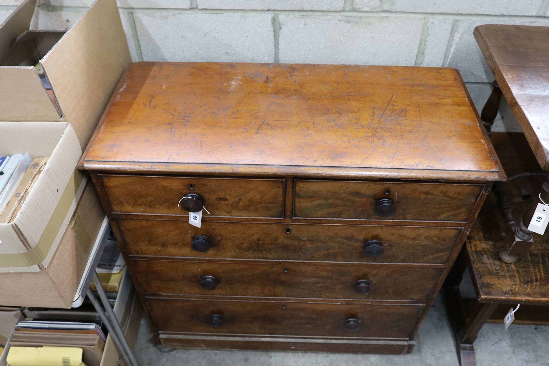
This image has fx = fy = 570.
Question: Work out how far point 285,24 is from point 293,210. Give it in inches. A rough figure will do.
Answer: Approximately 23 in.

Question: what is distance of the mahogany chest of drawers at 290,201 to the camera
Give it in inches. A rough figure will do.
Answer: 55 in.

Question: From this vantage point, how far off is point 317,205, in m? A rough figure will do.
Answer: The depth is 1.41 m.

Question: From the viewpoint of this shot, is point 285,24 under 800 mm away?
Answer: nope

